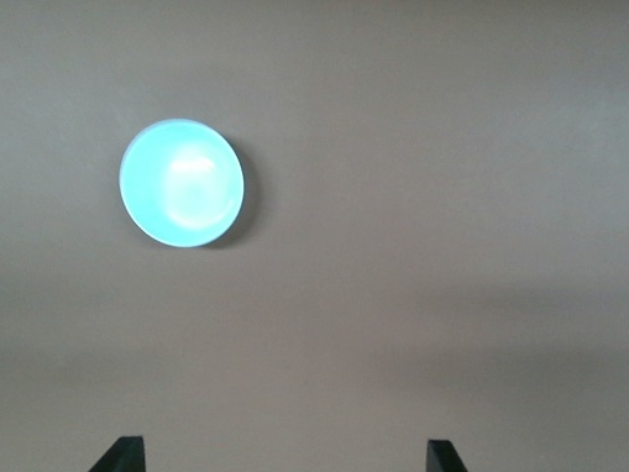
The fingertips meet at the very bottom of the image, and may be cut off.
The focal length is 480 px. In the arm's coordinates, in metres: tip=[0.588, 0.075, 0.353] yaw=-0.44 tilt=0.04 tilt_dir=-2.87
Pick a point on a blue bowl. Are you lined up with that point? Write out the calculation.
Blue bowl: pixel (179, 178)
Spot straight below the gripper: (319, 284)
Error right in the picture ~ -0.142 m
Error up in the picture ~ 0.114 m
Picture right, in the arm's axes = (cos(yaw), sin(yaw)) = (cos(-0.44), sin(-0.44)) = (0.905, -0.426)
Picture up, in the arm's axes = (-sin(yaw), cos(yaw)) = (0.426, 0.905)
Move = error right * picture right + error up * picture up = -0.142 * (0.905, -0.426) + 0.114 * (0.426, 0.905) = (-0.080, 0.164) m
Goal = tip + move = (0.588, 0.075) + (-0.080, 0.164) = (0.508, 0.239) m
Distance to move = sqrt((-0.080)**2 + 0.164**2) = 0.182 m
Lined up (within 0.02 m)? 0.182 >= 0.02, so no
